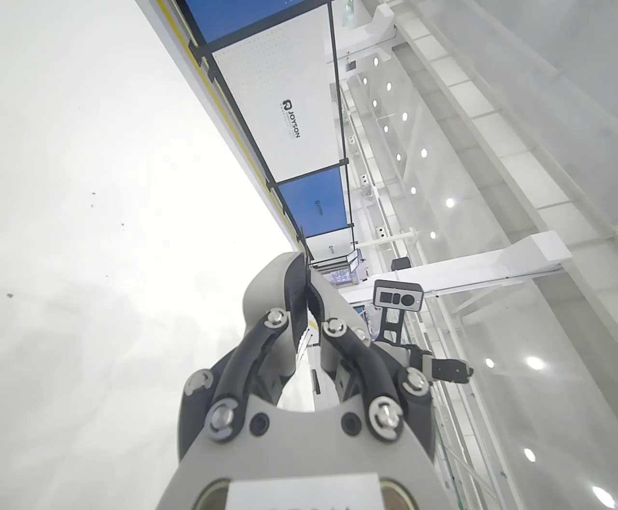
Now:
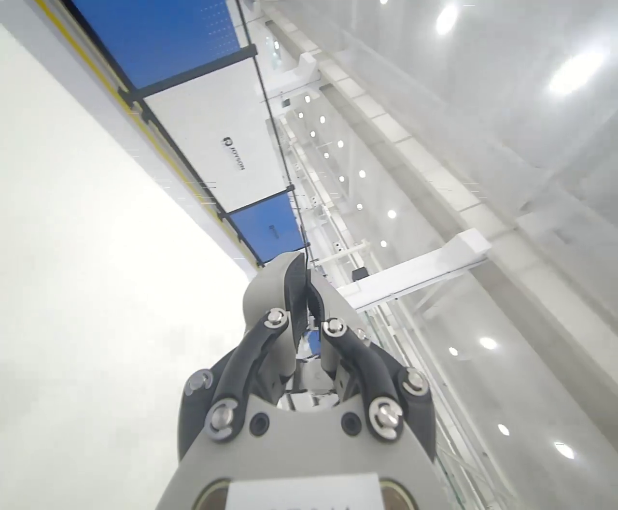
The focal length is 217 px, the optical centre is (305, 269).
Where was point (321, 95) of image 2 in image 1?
[393, 57]
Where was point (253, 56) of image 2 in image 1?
[328, 2]
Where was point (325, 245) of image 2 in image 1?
[368, 228]
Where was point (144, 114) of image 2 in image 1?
[210, 71]
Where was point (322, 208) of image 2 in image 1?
[371, 189]
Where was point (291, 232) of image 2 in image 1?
[336, 210]
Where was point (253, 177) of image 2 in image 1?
[307, 147]
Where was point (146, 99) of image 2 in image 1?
[214, 54]
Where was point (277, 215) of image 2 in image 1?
[325, 190]
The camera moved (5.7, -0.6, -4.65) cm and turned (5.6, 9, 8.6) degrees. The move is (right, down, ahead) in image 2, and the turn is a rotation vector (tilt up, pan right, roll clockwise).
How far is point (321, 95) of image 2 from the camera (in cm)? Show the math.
Match in image 1: (393, 57)
Lens distortion: small
Without the rotation = (393, 57) rotated by (-5.6, -9, -8.6) degrees = (323, 95)
Shift in x = 323 − 321 = 2 px, too small to triangulate
Depth by eye ≈ 586.4 cm
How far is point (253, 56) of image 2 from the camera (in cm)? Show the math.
Match in image 1: (328, 2)
Lens distortion: too large to triangulate
Depth by eye ≈ 164.0 cm
